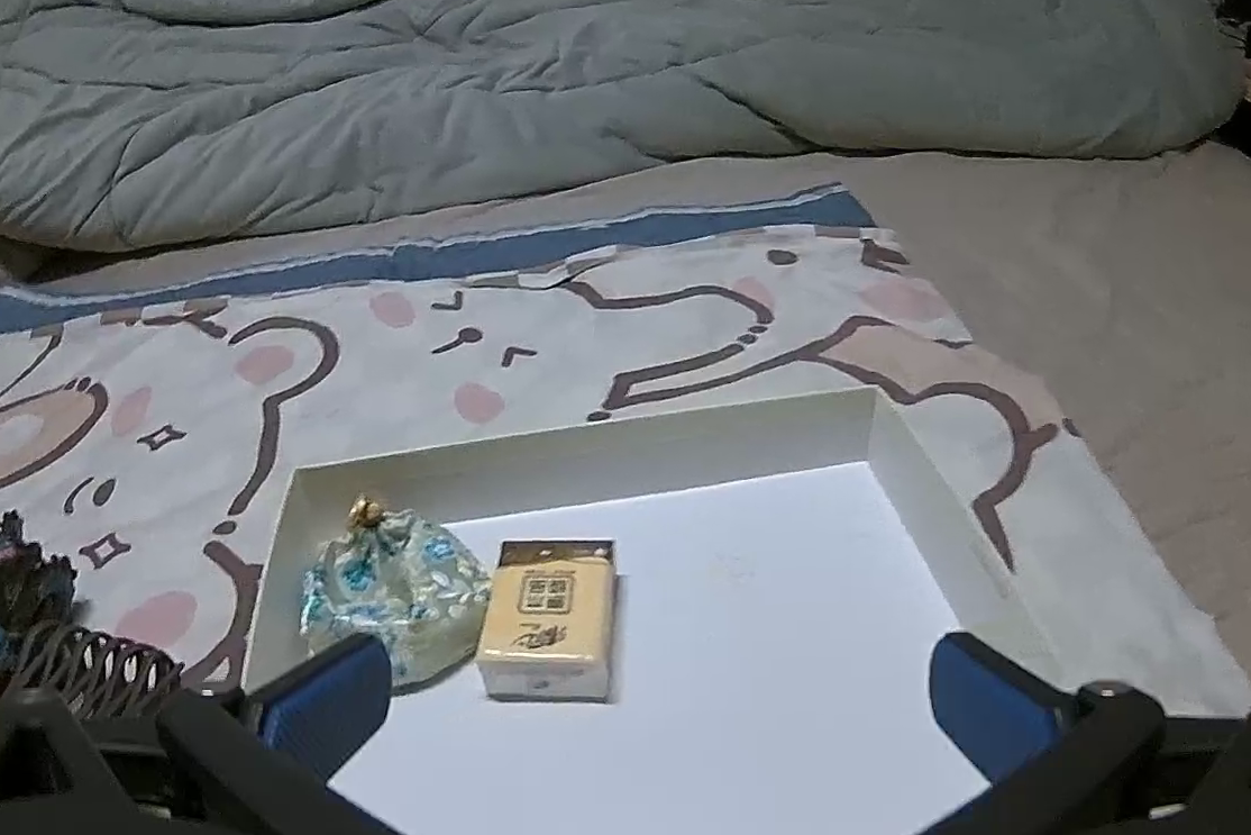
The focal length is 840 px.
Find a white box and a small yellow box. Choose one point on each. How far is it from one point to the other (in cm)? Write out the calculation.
White box: pixel (795, 547), depth ~ 42.0 cm
Small yellow box: pixel (546, 638), depth ~ 34.2 cm
Difference in the image plane ~ 12.0 cm
Depth difference = 42.0 - 34.2 = 7.8 cm
Distance = sqrt(difference in the image plane**2 + depth difference**2) = sqrt(12.0**2 + 7.8**2) = 14.3 cm
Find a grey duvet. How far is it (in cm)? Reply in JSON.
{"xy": [140, 96], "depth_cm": 72.4}
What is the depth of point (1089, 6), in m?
0.891
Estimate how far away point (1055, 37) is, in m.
0.887
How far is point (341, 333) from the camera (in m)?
0.574
